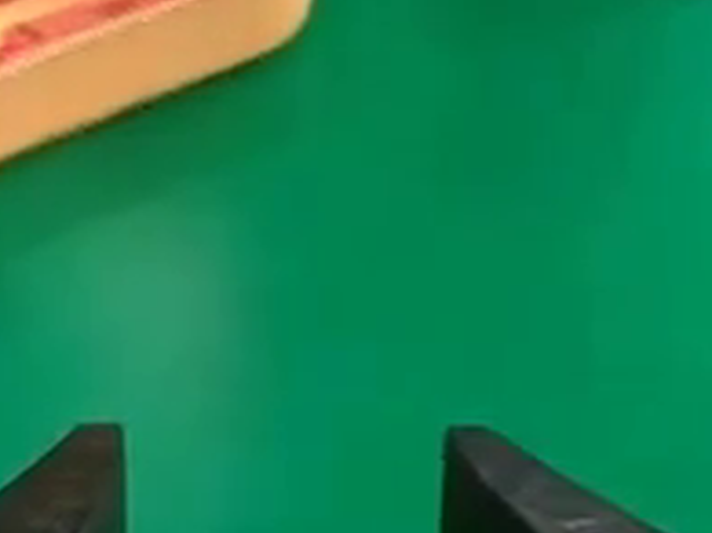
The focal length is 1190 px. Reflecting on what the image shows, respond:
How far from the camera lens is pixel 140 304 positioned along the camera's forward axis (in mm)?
404

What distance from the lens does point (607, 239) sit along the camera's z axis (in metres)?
0.39

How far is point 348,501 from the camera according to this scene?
348 mm

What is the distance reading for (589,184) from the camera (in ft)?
1.34

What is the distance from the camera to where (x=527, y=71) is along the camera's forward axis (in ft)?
1.46

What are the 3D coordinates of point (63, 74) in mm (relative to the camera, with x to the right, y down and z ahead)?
(-107, -70, 424)

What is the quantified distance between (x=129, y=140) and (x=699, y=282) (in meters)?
0.21

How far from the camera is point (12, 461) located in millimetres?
372

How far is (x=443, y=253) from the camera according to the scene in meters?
0.40

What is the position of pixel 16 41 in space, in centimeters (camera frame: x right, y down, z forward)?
(-14.3, -9.5, 48.6)

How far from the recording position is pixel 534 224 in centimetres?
40.1

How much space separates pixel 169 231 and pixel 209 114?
0.06m

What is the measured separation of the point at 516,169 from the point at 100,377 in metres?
0.16

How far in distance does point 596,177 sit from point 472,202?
0.135ft

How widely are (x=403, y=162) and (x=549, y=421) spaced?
11.5 centimetres

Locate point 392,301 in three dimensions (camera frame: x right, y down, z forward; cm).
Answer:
(1.0, 1.1, 39.0)

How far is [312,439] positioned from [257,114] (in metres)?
0.14

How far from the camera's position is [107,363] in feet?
1.28
